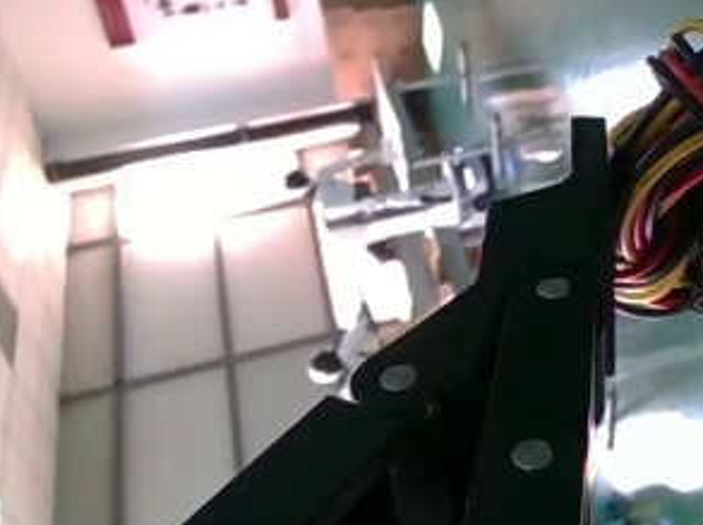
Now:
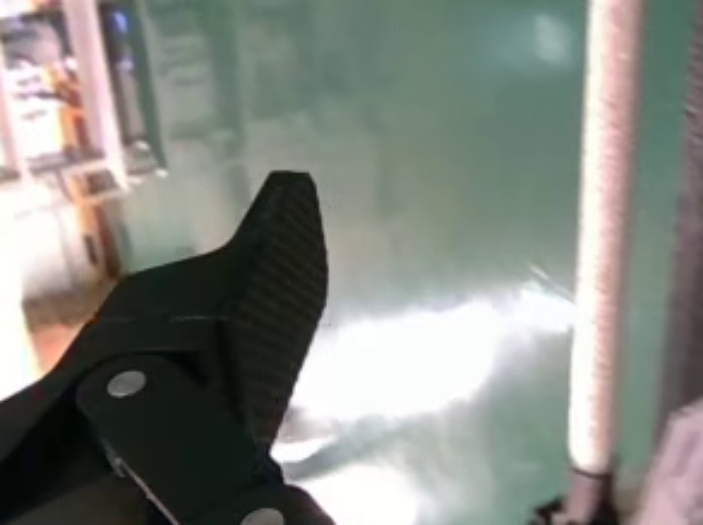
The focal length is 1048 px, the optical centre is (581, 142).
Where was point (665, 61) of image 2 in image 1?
out of view
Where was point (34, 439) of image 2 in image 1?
on the gripper
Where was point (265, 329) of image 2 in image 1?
on the gripper
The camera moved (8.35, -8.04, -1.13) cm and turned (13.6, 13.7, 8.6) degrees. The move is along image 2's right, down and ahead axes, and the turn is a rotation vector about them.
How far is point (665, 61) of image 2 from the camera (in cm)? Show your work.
In image 1: out of view, so can't triangulate
Depth ≈ 59.2 cm
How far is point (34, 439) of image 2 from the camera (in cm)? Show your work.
In image 1: it moves with the camera, so can't triangulate
Depth ≈ 10.2 cm
